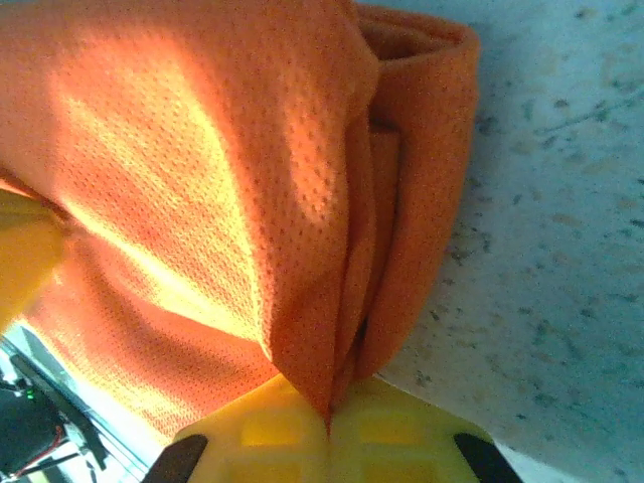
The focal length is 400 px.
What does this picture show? A close-up of yellow gripper fingers pinching a piece of orange mesh fabric over a pale speckled surface.
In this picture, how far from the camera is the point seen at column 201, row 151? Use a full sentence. The point seen at column 201, row 151 is at a depth of 7.3 cm.
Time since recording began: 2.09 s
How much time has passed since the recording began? 2.09 seconds have passed since the recording began.
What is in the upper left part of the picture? Folded orange mesh fabric
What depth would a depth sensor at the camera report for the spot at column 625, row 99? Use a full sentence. The camera is separated from the spot at column 625, row 99 by 5.0 cm.
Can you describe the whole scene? A bunched piece of orange fabric with small holes lies on a pale, speckled surface, and yellow gripper fingers at the bottom hold part of it. Another yellow piece shows at the left edge. In the lower left corner there is some dark equipment with what look like wires.
